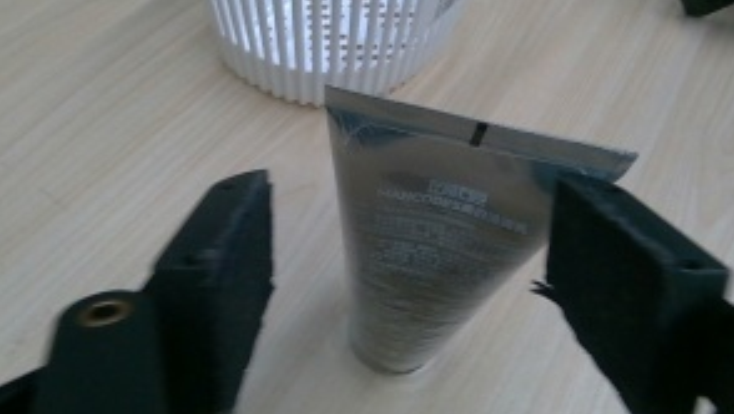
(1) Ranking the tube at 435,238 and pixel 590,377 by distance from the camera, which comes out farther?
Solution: Pixel 590,377
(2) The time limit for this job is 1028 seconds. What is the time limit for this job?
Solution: 1028 seconds
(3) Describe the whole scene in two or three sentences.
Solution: A silvery squeeze tube stands upright on a light wood-grain surface, with two dark gripper fingers on either side of it. Behind it is part of a white slatted container, and a small dark object shows at the top right corner.
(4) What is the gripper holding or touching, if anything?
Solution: Nothing, as far as can be seen
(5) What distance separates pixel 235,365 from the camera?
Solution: 79 mm
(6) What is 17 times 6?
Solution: 102
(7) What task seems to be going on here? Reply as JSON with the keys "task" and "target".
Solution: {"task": "probably picking up an item", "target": "silvery squeeze tube"}
